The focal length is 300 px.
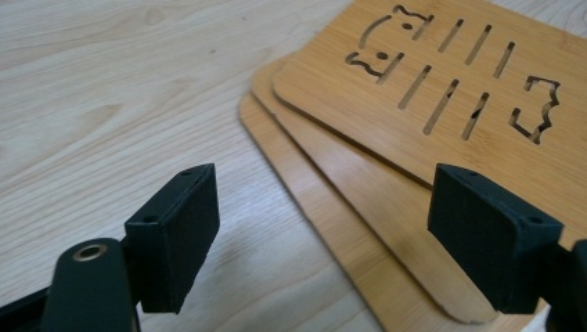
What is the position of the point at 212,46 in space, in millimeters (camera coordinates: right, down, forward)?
(-45, -67, 166)

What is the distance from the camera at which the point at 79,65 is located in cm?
15.3

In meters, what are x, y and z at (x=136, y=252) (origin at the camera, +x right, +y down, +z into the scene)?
(-0.034, 0.019, 0.064)

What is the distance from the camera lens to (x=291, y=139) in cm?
13.6

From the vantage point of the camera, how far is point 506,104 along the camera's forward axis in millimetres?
150

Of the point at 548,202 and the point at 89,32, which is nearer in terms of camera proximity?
the point at 548,202

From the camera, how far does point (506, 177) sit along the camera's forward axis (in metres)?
0.129

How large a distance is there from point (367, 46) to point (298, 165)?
8.2 centimetres

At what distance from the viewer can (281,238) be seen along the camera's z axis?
0.384 feet

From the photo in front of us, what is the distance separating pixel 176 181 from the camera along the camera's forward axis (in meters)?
0.081

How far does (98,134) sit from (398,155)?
133 millimetres

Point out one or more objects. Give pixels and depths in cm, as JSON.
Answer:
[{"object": "top board", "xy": [443, 76], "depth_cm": 15.6}]

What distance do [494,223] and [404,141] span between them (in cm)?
7.0

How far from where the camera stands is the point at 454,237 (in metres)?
0.082

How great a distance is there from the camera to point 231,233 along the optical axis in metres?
0.117

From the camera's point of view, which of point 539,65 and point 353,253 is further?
point 539,65

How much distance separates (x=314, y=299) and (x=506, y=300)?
2.35 inches
